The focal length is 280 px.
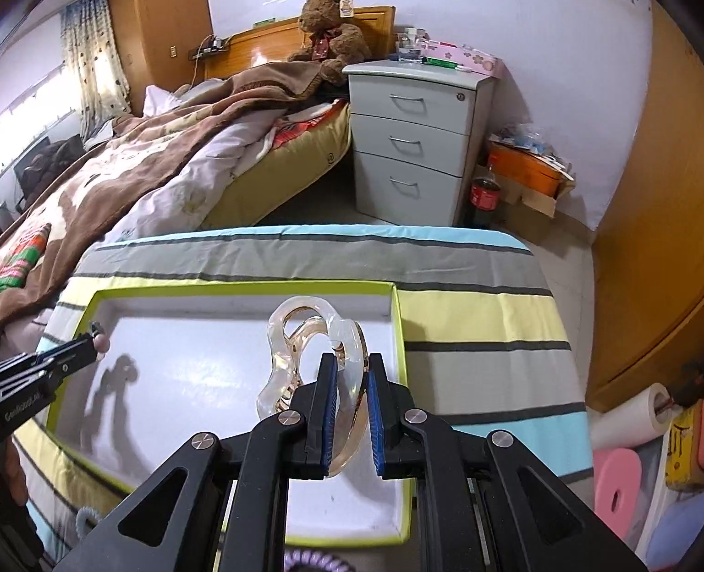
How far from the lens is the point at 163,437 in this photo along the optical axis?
0.140 meters

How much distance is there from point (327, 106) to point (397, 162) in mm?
307

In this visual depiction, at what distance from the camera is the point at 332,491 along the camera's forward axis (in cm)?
12.6

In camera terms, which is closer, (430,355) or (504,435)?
(504,435)

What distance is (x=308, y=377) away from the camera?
17.3 centimetres

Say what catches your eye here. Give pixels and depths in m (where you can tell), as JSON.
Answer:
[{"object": "lime-edged tray", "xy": [398, 332], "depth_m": 0.158}, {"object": "purple coil hair tie", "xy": [314, 565]}]

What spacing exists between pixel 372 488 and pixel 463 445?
0.092 m

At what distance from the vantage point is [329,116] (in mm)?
792

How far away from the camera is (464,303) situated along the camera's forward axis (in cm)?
20.4

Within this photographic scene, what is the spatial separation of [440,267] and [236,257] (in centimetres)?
18.2

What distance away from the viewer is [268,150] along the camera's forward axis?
0.681 metres

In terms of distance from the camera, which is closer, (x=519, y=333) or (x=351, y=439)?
(x=351, y=439)

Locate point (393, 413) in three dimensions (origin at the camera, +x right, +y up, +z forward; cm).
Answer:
(1.3, -3.9, 8.0)

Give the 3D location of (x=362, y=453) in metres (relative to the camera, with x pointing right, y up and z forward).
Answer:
(0.006, -0.095, 0.140)

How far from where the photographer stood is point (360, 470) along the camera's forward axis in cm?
13.4

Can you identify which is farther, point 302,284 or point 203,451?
point 302,284

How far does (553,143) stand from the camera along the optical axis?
0.811 m

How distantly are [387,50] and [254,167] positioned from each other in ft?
2.515
